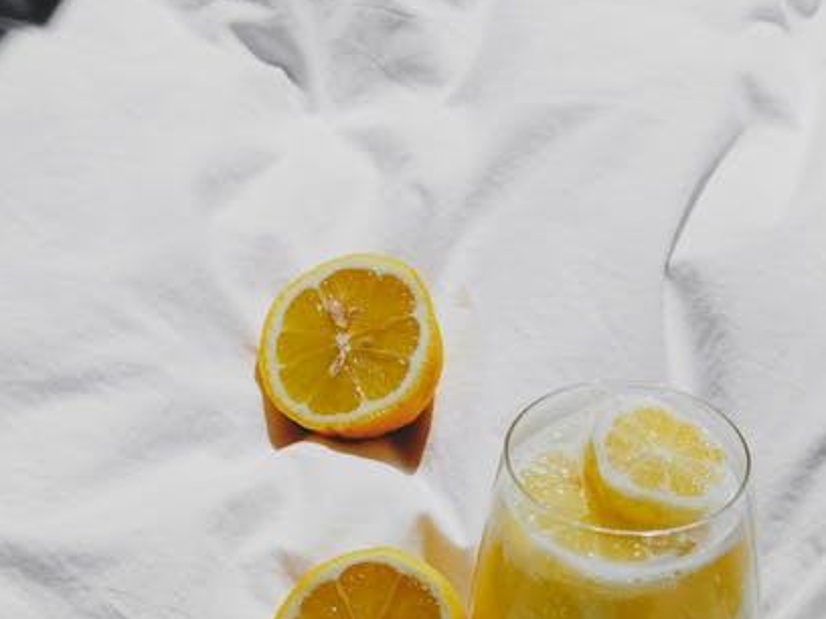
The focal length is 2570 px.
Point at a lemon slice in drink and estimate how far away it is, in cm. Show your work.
Pixel: (654, 468)
Opposite edges: (590, 439), (725, 498)
Size in the image = sqrt((725 - 590)^2 + (498 - 439)^2) = 147 px
Physical size: about 4.1 cm
Distance = focal length * physical size / size in the image = 2570 * 4.1 / 147 = 71.7 cm
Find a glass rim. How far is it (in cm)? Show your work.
Pixel: (628, 389)
Opposite edges: (503, 439), (750, 476)
Size in the image = sqrt((750 - 503)^2 + (476 - 439)^2) = 250 px
Physical size: about 6.8 cm
Distance = focal length * physical size / size in the image = 2570 * 6.8 / 250 = 69.9 cm
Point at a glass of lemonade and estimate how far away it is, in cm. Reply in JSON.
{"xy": [616, 597], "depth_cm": 69.1}
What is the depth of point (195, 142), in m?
0.959
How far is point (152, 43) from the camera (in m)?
1.000
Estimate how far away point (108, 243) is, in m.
0.910
